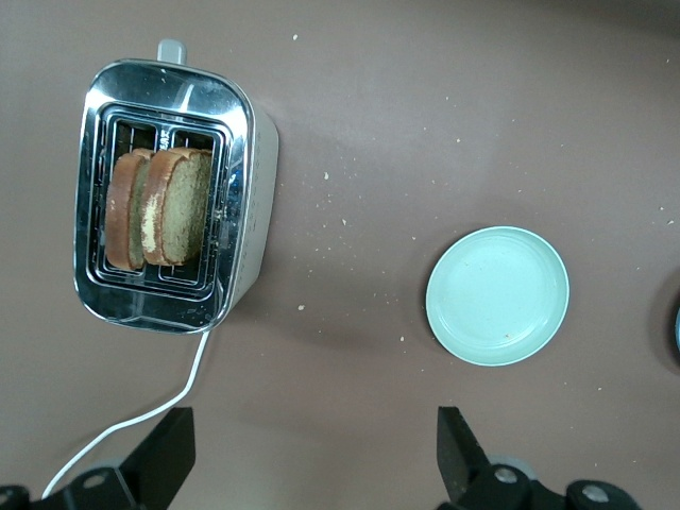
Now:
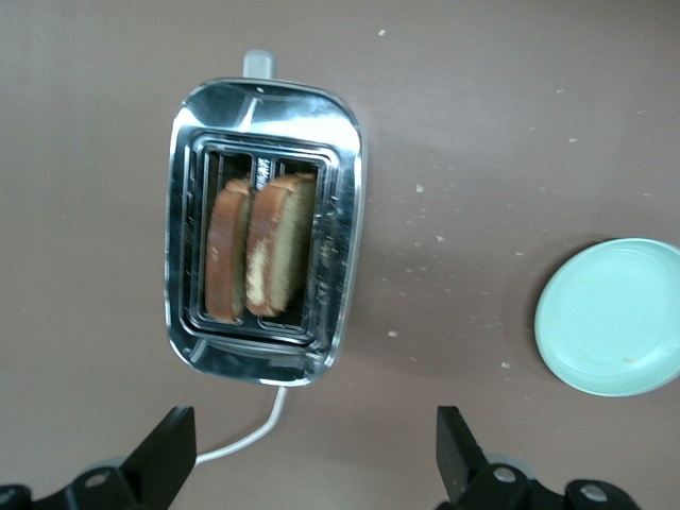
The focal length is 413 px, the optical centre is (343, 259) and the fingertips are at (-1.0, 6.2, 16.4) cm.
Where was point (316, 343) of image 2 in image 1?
[210, 296]
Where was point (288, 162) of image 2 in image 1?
[191, 136]
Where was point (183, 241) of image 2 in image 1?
[91, 200]
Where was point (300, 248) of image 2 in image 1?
[201, 213]
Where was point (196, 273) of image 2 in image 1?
[102, 229]
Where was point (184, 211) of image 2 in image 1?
[93, 173]
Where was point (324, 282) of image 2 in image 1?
[217, 240]
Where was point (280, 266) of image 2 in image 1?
[178, 224]
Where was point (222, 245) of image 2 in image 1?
[120, 198]
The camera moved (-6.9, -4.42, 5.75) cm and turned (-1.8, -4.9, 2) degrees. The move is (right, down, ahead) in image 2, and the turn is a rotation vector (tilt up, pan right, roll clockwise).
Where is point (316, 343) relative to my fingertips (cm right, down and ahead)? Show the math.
Match in image 1: (210, 296)
Lens distortion: small
Without the rotation = (210, 296) rotated by (1.8, 4.9, -2) degrees = (249, 286)
Shift in x = 249 − 316 = -67 px
Pixels from centre = 249 − 343 = -94 px
Depth = (focal length × move right − pixels from centre × move ahead) / shift = (413 × (-6.9) − (-94) × 5.75) / (-67) = (-2849.7 − (-540.5)) / (-67) = -2309.2 / (-67) = 34.5 cm
Right of the camera = (x − centre x) × depth / focal length = (316 − 343) × 34.5 / 413 = -2.3 cm
Down from the camera = (y − centre y) × depth / focal length = (343 − 259) × 34.5 / 413 = 7.0 cm
Offset = (right, down, depth) − fingertips = (-2.3, 7.0, 34.5) − (-1.0, 6.2, 16.4) = (-1.3, 0.8, 18.1) cm
Is that point where the fingertips would close? no
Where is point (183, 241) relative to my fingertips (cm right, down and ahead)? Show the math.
Match in image 1: (91, 200)
Lens distortion: small
Without the rotation = (91, 200) rotated by (1.8, 4.9, -2) degrees = (134, 198)
Shift in x = 134 − 183 = -49 px
Pixels from centre = 134 − 343 = -209 px
Depth = (focal length × move right − pixels from centre × move ahead) / shift = (413 × (-6.9) − (-209) × 5.75) / (-49) = (-2849.7 − (-1201.75)) / (-49) = -1647.95 / (-49) = 33.6 cm
Right of the camera = (x − centre x) × depth / focal length = (183 − 343) × 33.6 / 413 = -13.0 cm
Down from the camera = (y − centre y) × depth / focal length = (241 − 259) × 33.6 / 413 = -1.5 cm
Offset = (right, down, depth) − fingertips = (-13.0, -1.5, 33.6) − (-1.0, 6.2, 16.4) = (-12.0, -7.7, 17.2) cm
Is that point where the fingertips would close? no
